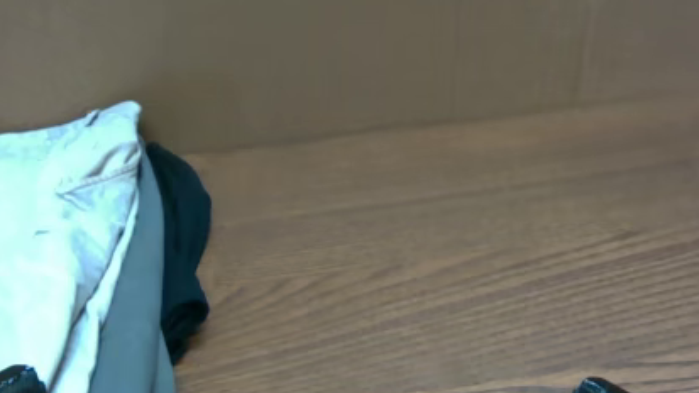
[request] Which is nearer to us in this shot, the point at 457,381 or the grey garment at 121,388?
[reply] It looks like the grey garment at 121,388 is nearer.
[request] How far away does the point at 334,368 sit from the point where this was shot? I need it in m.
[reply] About 0.324 meters from the camera.
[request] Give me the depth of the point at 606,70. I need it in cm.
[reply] I'd say 64.7 centimeters.
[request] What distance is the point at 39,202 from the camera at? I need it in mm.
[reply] I'd estimate 376 millimeters.
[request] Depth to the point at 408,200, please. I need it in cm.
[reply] It's roughly 49.1 centimeters from the lens.
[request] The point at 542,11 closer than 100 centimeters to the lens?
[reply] yes
